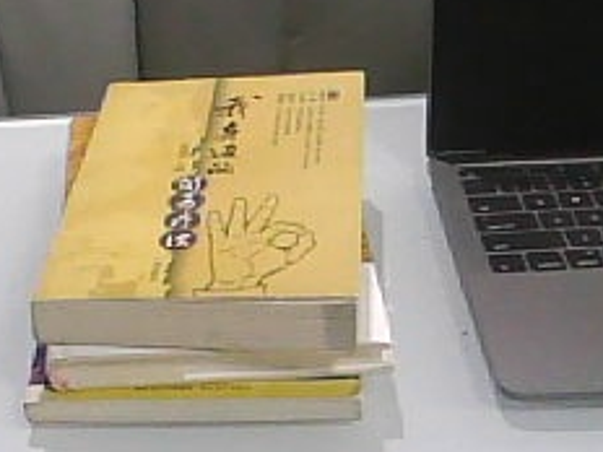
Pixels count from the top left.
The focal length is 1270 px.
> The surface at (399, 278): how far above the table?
roughly 0.0 cm
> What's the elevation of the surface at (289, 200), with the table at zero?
roughly 6.8 cm
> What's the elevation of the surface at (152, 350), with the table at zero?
roughly 3.6 cm
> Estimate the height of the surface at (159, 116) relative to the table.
roughly 6.4 cm
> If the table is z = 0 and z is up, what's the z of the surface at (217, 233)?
roughly 6.6 cm
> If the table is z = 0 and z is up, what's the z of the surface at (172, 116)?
roughly 6.4 cm
